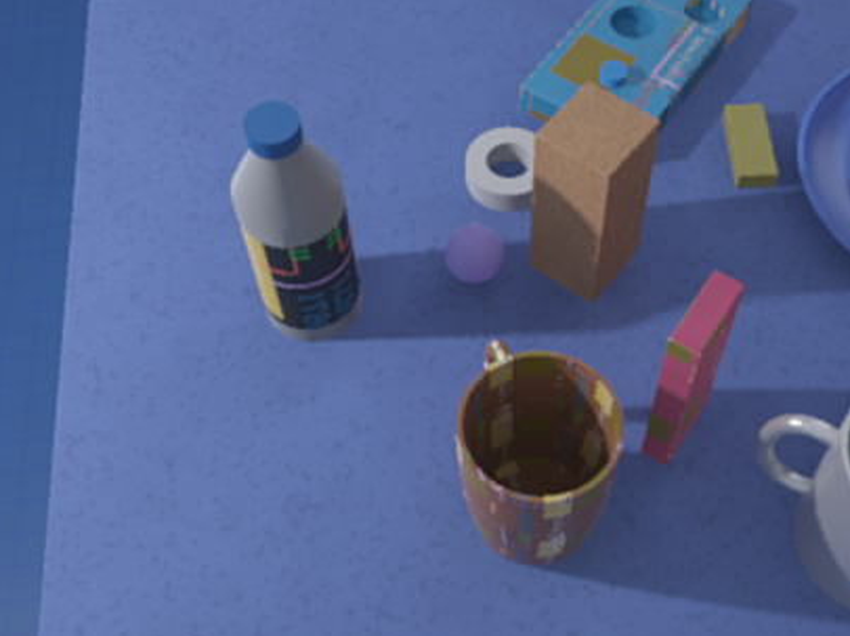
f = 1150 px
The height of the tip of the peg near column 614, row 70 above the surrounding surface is 0.4in.
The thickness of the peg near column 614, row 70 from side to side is 0.7in.
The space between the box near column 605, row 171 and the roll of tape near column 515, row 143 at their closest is 1.0in.
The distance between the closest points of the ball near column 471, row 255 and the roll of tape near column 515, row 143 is 1.3in.
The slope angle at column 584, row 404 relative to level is 88 deg.
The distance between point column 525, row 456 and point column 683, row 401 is 4.5in.
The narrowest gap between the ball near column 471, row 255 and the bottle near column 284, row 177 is 2.2in.
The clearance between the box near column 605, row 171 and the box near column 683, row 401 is 3.2in.
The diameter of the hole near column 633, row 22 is 1.4in.
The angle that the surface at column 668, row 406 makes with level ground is 90 deg.
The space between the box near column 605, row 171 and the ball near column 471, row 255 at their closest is 0.7in.
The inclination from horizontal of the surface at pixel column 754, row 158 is 0 deg.
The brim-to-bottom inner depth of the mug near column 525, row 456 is 4.3in.
